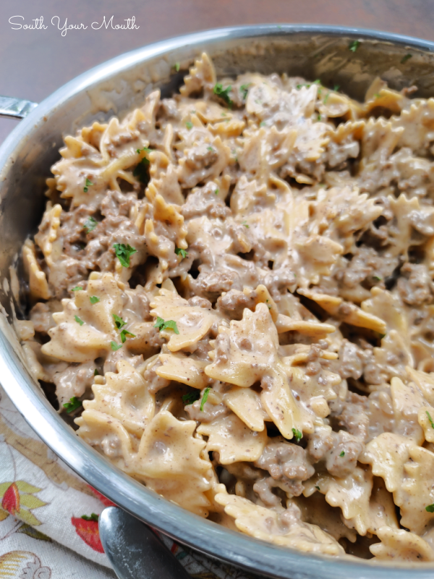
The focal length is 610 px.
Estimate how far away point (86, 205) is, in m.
0.25
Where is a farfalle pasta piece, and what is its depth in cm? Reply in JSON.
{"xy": [258, 368], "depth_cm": 19.7}
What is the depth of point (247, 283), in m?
0.23
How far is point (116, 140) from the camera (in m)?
0.26
